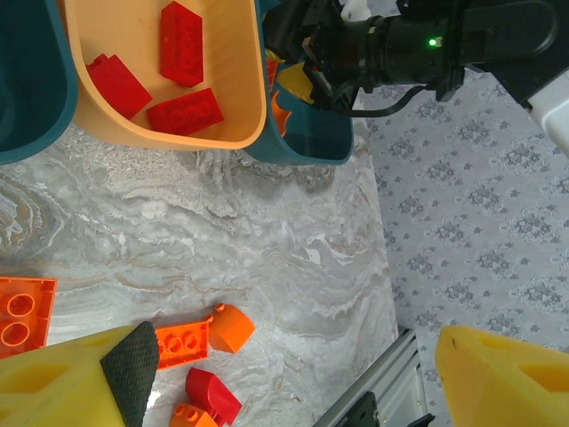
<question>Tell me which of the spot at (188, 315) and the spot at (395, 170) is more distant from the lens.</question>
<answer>the spot at (395, 170)</answer>
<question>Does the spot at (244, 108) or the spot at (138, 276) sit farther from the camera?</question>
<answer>the spot at (244, 108)</answer>
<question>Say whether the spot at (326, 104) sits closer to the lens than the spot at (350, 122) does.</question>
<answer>yes</answer>
